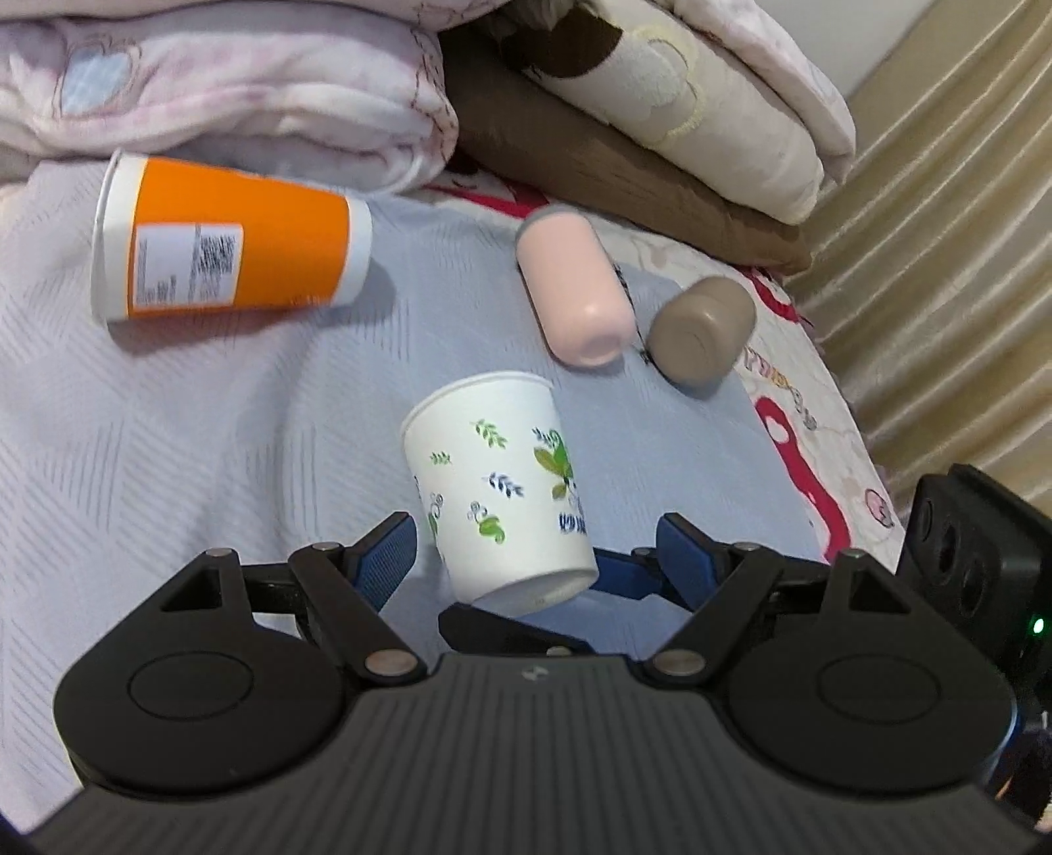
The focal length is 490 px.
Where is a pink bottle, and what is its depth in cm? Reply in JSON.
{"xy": [582, 307], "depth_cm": 30.0}
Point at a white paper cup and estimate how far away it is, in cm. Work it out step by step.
Pixel: (484, 446)
Opposite edges: (467, 378), (529, 613)
Size in the image = √((529 - 467)² + (613 - 378)²) = 243 px
Physical size ≈ 8.8 cm
Distance = focal length · physical size / size in the image = 490 · 8.8 / 243 = 17.7 cm
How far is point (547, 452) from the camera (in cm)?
16.9
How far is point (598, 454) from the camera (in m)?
0.30
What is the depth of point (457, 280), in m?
0.32
